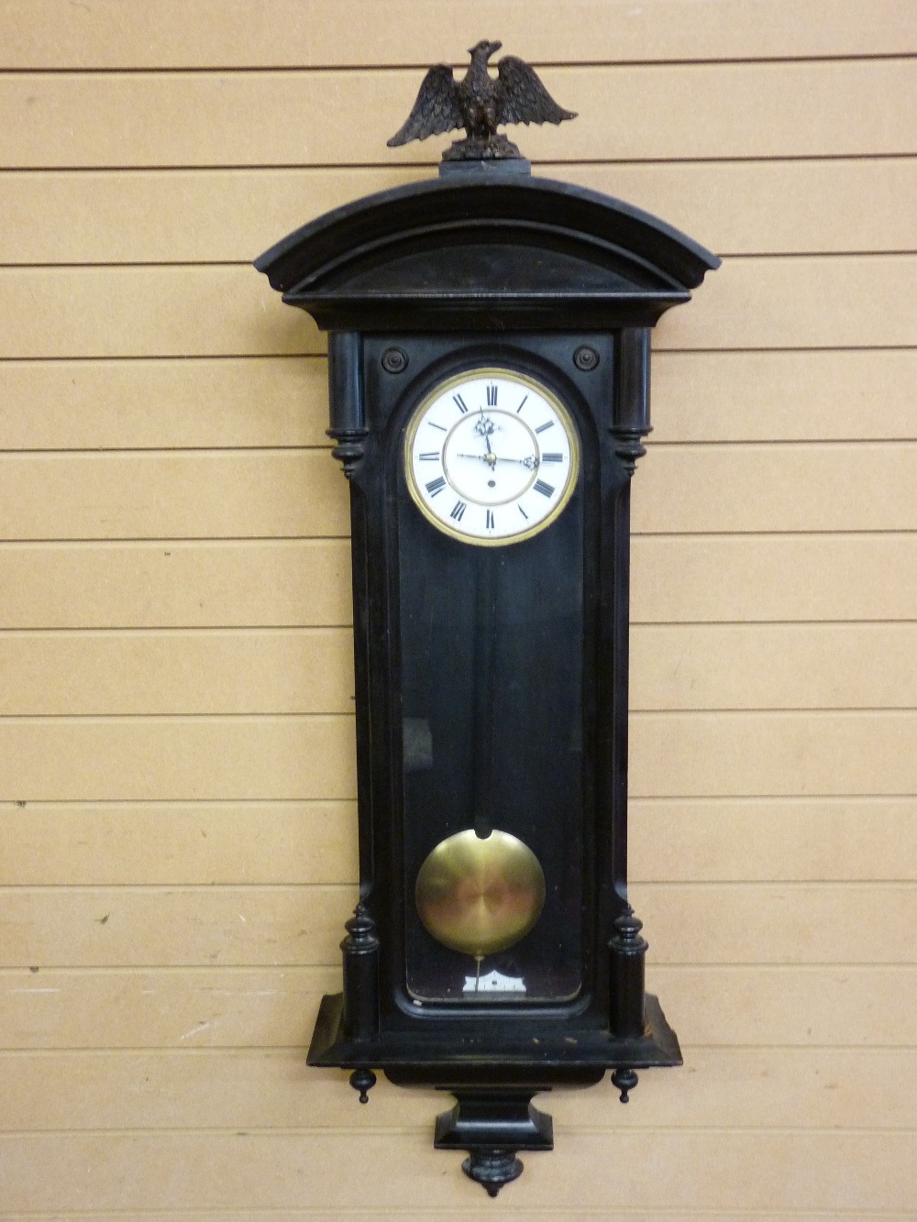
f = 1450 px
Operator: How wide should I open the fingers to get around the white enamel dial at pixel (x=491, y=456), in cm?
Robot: 15.9 centimeters
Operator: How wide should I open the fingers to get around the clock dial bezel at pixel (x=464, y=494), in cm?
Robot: 16.5 centimeters
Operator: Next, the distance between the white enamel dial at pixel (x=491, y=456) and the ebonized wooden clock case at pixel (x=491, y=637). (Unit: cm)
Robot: 16.7 centimeters
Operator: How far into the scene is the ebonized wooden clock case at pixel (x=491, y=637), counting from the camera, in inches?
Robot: 53.0 inches
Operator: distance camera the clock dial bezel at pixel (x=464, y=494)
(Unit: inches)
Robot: 52.4 inches
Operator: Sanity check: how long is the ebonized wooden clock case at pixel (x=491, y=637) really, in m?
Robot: 0.944 meters
